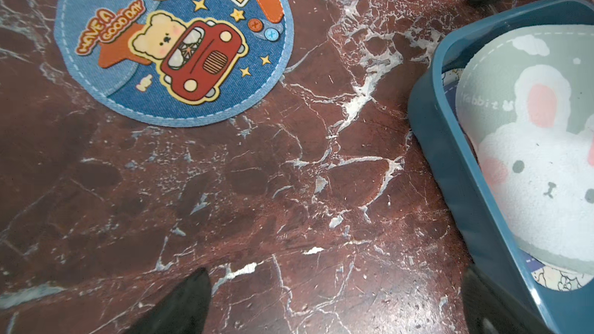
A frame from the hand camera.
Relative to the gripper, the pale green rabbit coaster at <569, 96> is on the right.
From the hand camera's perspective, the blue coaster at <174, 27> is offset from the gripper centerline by 0.07 metres up.
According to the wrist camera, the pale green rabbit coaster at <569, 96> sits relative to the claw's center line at 0.02 metres up.
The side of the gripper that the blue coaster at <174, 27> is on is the left.
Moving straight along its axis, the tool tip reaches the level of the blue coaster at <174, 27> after 0.17 metres.
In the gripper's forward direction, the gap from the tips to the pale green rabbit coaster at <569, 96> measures 0.12 metres.
